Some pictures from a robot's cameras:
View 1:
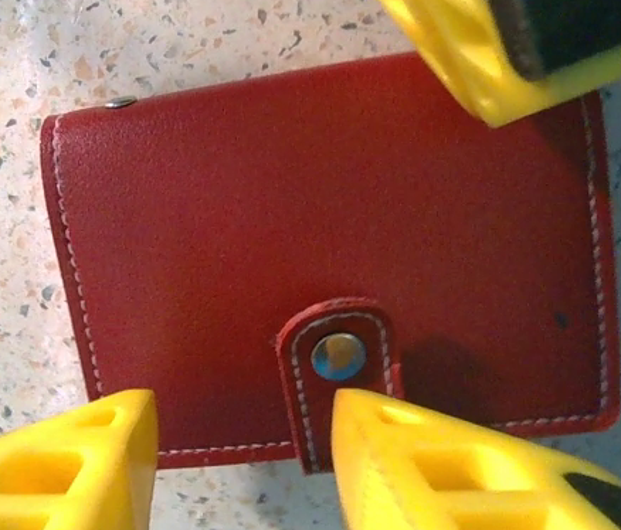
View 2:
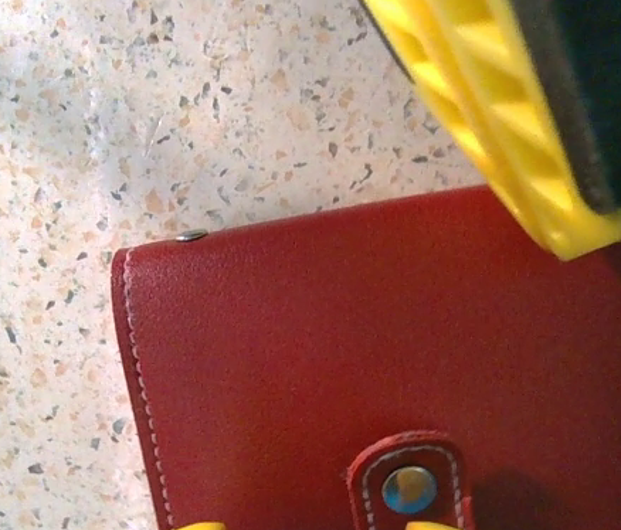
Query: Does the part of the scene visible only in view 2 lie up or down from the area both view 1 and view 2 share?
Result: up
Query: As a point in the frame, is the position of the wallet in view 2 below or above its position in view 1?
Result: below
